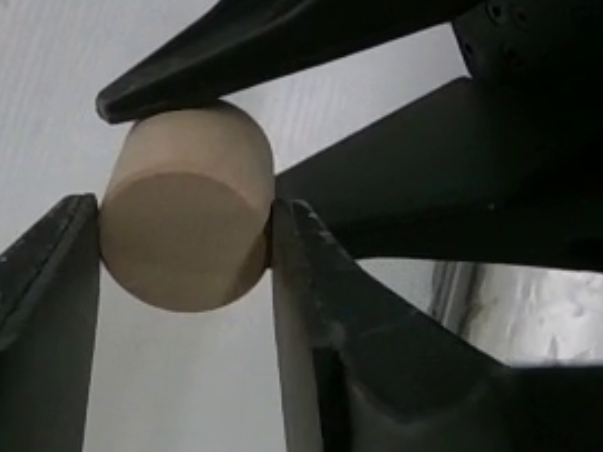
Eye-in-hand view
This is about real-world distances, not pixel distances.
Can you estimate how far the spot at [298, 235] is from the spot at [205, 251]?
1.2 inches
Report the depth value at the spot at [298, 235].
4.8 inches
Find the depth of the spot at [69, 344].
4.7 inches
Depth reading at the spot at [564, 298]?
19.0 inches
